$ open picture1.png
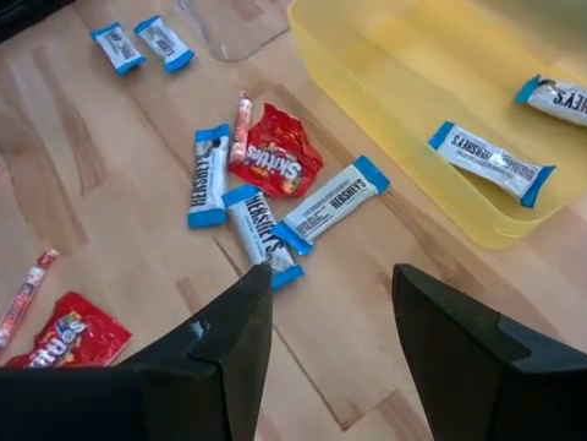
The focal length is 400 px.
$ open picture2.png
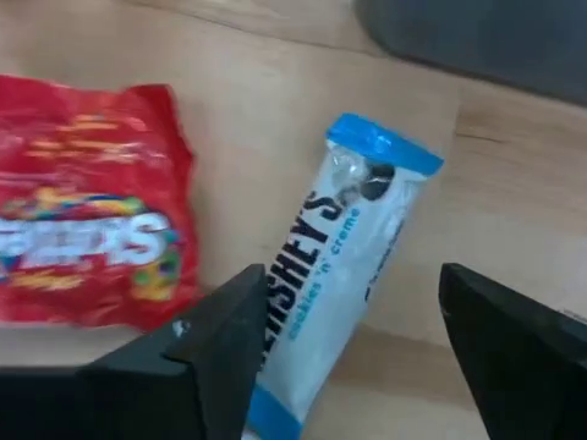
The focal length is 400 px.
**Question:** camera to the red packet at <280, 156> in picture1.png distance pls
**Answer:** ~0.329 meters.

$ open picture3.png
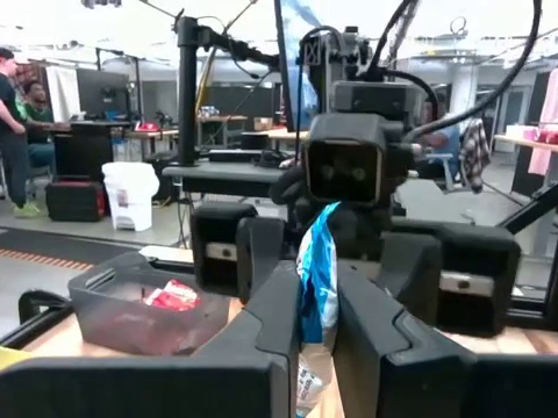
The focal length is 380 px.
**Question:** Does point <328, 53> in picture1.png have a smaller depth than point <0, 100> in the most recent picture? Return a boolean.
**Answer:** True

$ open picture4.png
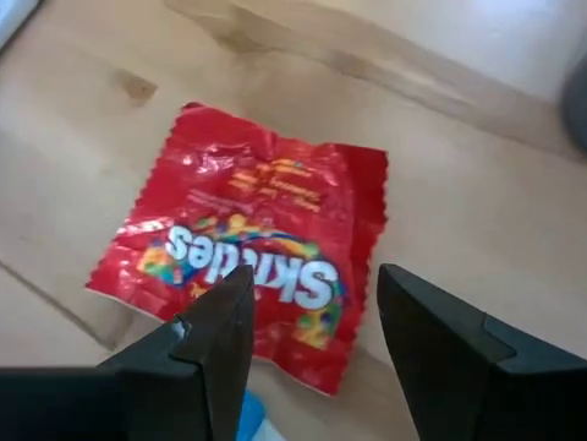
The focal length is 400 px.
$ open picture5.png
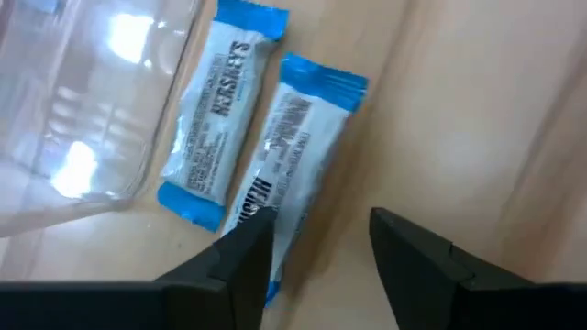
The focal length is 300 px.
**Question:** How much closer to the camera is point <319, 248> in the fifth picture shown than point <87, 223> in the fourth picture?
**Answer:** 0.023 meters.

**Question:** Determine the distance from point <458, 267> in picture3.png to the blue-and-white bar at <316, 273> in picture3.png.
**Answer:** ~0.136 meters.

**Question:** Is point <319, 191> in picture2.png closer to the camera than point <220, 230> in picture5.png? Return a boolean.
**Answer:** True

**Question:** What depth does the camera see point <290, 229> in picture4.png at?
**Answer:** ~0.124 meters.

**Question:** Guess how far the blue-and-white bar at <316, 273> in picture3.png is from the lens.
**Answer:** ~0.097 meters.

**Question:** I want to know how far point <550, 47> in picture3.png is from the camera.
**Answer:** ~3.994 meters.

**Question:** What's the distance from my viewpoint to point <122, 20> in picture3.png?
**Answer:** ~4.436 meters.

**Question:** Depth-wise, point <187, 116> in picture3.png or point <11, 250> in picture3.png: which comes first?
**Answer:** Point <187, 116> in picture3.png.

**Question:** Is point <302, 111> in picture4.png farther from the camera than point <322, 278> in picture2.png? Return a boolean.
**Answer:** True

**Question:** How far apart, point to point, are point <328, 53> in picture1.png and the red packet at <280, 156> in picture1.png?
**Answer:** ~0.087 meters.

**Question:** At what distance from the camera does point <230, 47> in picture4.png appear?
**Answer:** ~0.152 meters.

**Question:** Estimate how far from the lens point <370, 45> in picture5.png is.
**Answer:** ~0.115 meters.

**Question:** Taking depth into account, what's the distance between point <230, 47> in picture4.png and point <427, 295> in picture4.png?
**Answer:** ~0.118 meters.

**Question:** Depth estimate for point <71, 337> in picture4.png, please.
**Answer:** ~0.132 meters.

